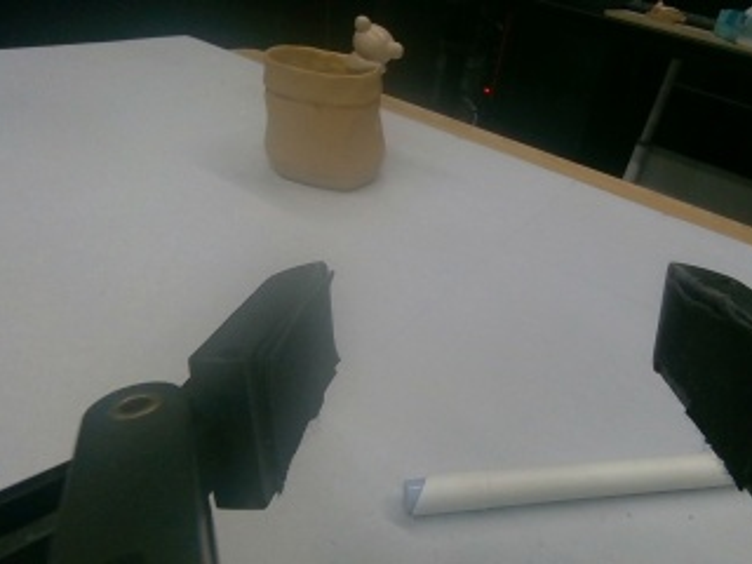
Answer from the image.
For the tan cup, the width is 2.9 in.
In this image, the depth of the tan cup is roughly 12.6 in.
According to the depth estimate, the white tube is 6.8 in from the camera.
